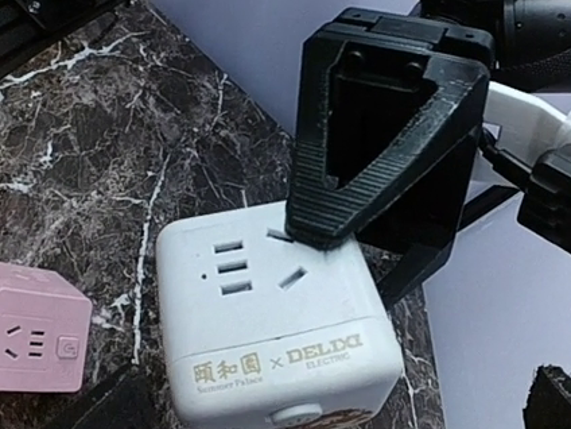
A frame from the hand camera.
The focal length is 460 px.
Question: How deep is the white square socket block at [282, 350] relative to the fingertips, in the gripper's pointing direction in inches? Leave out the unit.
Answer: 0.4

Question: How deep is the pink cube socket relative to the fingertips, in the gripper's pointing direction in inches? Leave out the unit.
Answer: 3.1

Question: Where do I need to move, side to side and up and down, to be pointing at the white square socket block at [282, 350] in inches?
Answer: left: 0.5, up: 0.2

